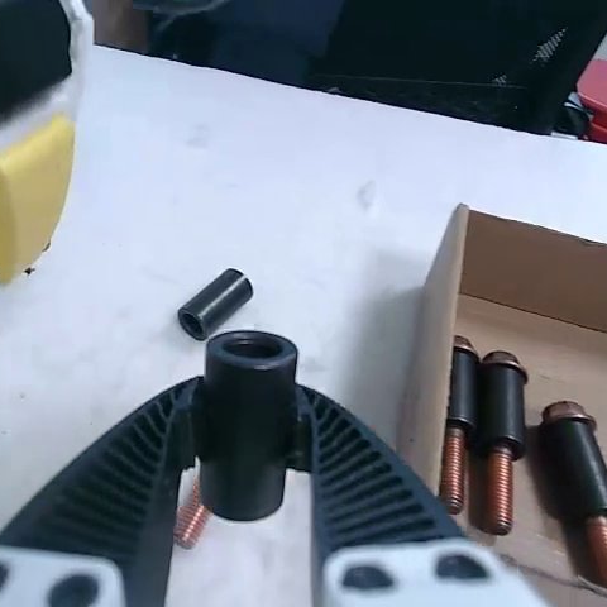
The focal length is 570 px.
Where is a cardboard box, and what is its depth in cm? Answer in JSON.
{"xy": [567, 302], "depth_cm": 27.0}
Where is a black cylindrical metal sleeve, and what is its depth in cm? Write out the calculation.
Location: (224, 296)
Opposite edges: (185, 330), (245, 276)
Size in pixels = √((245 − 185)² + (330 − 276)²) = 81 px
Real size ≈ 3.7 cm
Distance from the camera = focal length × real size ÷ size in pixels = 570 × 3.7 ÷ 81 = 26.0 cm
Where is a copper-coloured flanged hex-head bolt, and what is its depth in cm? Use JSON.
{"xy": [584, 486], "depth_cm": 20.6}
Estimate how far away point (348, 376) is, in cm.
24.8
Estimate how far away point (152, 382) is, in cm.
23.5
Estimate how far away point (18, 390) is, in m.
0.226
